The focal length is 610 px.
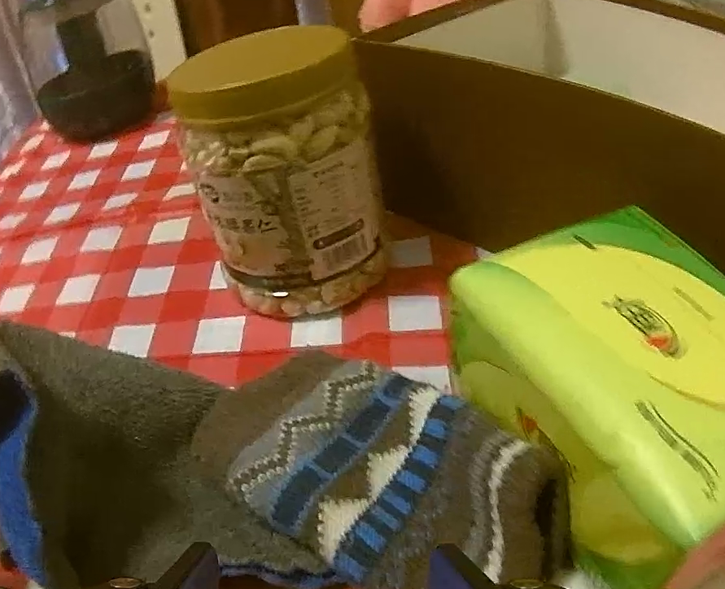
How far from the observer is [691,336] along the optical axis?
179mm

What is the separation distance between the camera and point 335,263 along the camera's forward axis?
0.32 metres

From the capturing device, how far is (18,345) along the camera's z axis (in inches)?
8.51

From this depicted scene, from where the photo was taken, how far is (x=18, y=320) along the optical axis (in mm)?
363

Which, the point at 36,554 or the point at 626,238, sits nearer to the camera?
the point at 36,554

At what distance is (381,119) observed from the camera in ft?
1.16

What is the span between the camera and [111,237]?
422mm

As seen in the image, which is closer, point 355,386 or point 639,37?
point 355,386

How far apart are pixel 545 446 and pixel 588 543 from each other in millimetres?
37

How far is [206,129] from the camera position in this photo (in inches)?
10.78

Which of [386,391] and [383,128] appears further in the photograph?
[383,128]

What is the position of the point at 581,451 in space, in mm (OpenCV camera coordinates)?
(68, 46, 174)

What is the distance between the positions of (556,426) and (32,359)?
195mm

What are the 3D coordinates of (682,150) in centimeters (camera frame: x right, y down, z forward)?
(13.7, -6.7, 23.3)

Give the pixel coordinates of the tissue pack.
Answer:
(643, 386)

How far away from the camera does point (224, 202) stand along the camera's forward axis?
0.29 metres

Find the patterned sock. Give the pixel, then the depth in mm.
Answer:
(366,475), 225 mm

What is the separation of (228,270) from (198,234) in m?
0.09

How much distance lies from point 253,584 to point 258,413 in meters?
0.07
